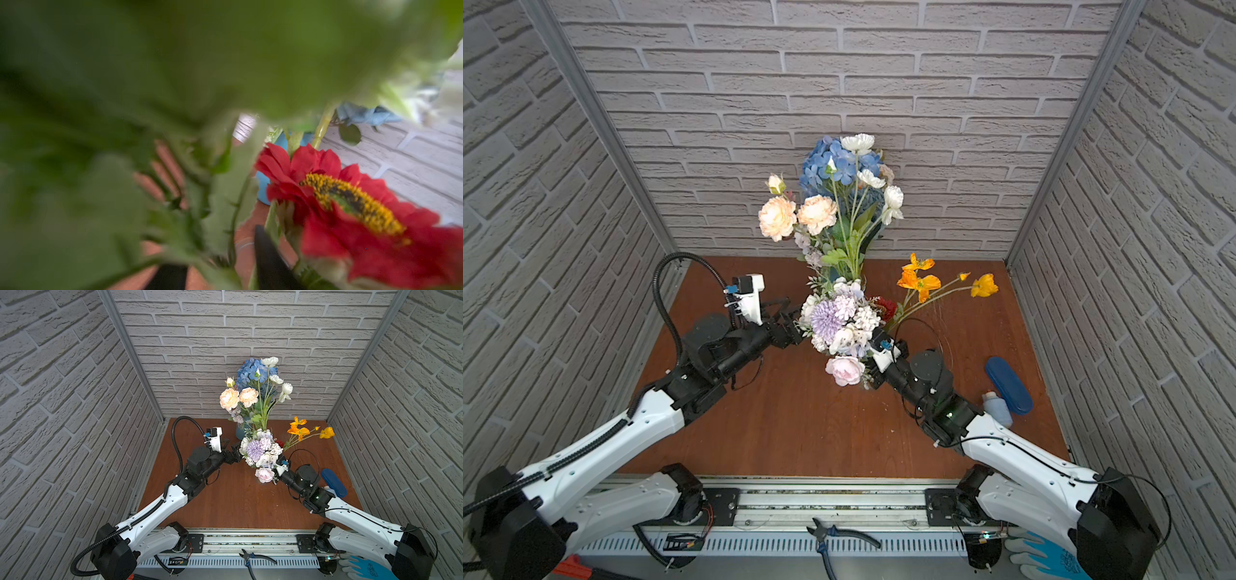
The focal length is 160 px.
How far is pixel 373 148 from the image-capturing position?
0.437 m

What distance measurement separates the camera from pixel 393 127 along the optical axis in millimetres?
402

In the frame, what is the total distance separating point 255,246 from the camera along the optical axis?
85 millimetres

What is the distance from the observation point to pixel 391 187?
430mm

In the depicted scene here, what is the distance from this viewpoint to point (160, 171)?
58 mm

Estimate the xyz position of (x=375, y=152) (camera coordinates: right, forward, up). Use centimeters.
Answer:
(41.5, 43.8, -2.8)

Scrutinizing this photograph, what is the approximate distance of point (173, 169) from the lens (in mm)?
59

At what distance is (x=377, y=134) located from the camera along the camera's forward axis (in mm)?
427

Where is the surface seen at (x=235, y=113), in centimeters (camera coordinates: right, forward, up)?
(0.4, 5.5, 0.9)

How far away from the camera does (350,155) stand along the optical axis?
47.6 cm

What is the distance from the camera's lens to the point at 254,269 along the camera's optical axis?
93 millimetres
